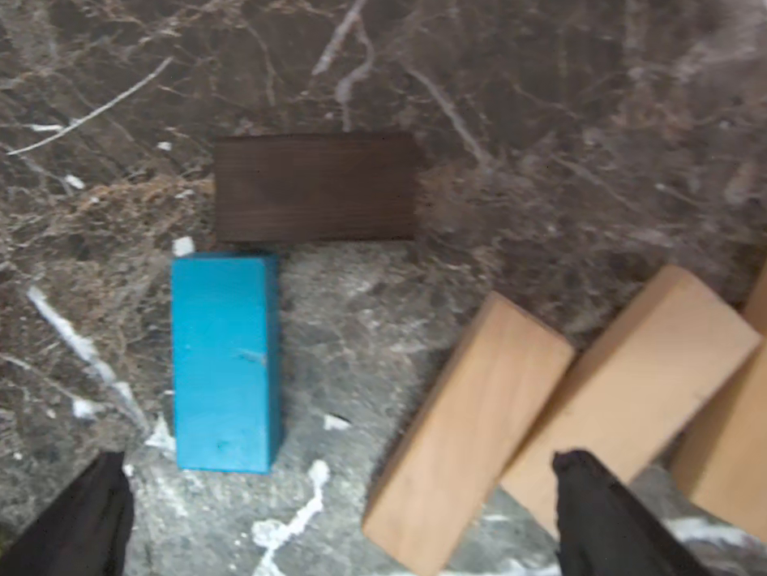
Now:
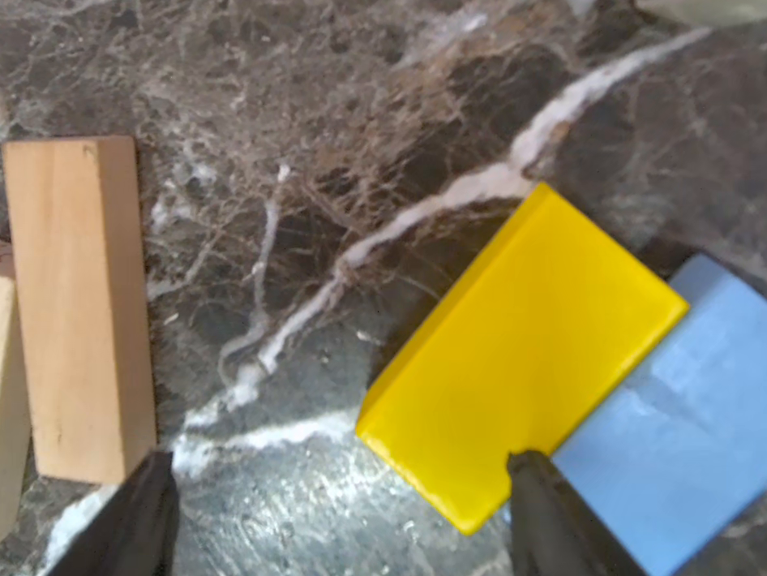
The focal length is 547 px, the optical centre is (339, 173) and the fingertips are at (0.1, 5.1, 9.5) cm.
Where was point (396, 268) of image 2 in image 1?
out of view
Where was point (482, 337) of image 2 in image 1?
out of view
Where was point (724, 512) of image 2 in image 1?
out of view
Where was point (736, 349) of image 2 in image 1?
out of view
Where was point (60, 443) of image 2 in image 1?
[731, 487]
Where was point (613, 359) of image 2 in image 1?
out of view
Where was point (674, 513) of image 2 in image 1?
out of view
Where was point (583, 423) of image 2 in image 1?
out of view
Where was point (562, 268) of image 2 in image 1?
out of view
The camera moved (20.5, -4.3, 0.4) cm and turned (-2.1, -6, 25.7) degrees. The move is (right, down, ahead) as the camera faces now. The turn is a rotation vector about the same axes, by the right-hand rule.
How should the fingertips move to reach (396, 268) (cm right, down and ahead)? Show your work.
Match in image 1: out of view, so can't triangulate
Depth ≈ 12.0 cm
Right of the camera ≈ 1.2 cm
Down from the camera ≈ 1.9 cm
Offset = (right, down, depth) − fingertips = (1.2, 1.9, 12.0) − (0.1, 5.1, 9.5) = (1.1, -3.2, 2.5) cm
Between the fingers? no
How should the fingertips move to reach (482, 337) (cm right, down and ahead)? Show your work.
Match in image 1: out of view, so can't triangulate
Depth ≈ 10.3 cm
Right of the camera ≈ 2.7 cm
Down from the camera ≈ 2.9 cm
Offset = (right, down, depth) − fingertips = (2.7, 2.9, 10.3) − (0.1, 5.1, 9.5) = (2.6, -2.2, 0.8) cm
Between the fingers? no
